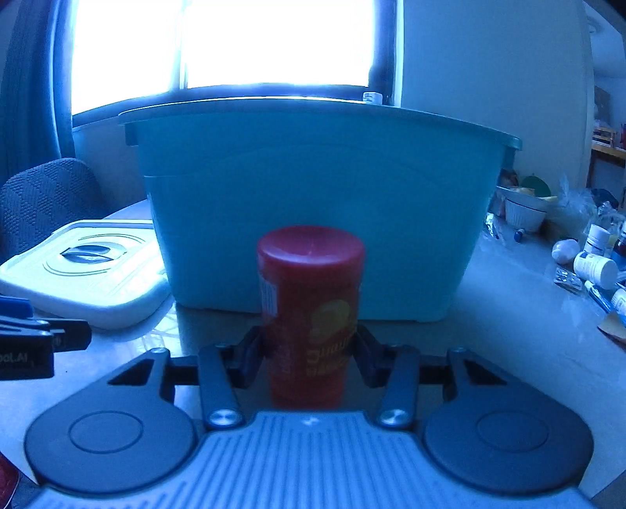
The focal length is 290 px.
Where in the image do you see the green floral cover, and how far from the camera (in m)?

Green floral cover not visible

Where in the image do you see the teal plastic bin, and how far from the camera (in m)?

(313, 203), 0.19 m

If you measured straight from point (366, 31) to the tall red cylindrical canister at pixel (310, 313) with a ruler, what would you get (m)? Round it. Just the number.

1.04

